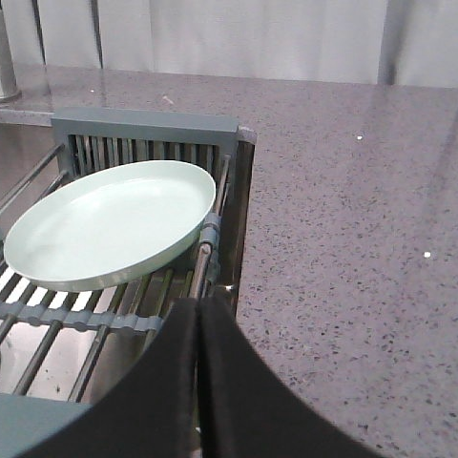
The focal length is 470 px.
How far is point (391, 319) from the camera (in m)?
0.23
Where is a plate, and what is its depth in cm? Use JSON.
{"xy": [113, 224], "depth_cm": 41.2}
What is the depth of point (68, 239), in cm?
39.9
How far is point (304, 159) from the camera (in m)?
0.40
